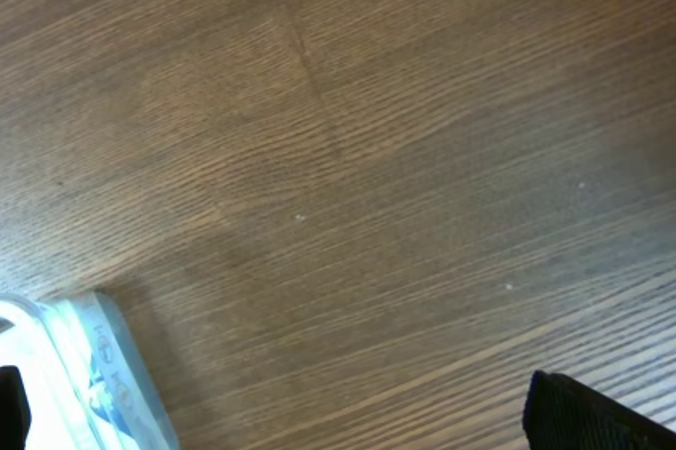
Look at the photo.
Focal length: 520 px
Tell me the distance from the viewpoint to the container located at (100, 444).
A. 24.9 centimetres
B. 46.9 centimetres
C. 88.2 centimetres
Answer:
A
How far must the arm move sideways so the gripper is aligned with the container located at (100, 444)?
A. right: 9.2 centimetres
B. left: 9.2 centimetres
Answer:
B
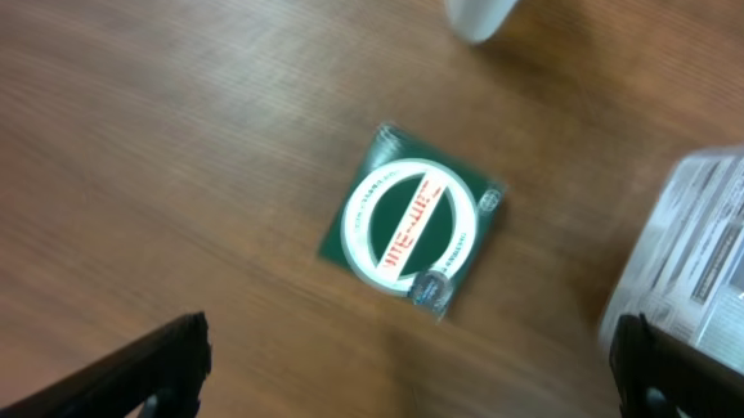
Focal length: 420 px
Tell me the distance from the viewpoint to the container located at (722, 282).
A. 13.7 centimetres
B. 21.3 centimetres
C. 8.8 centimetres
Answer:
A
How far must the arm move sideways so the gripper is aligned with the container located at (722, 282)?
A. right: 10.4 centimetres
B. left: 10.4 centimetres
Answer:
A
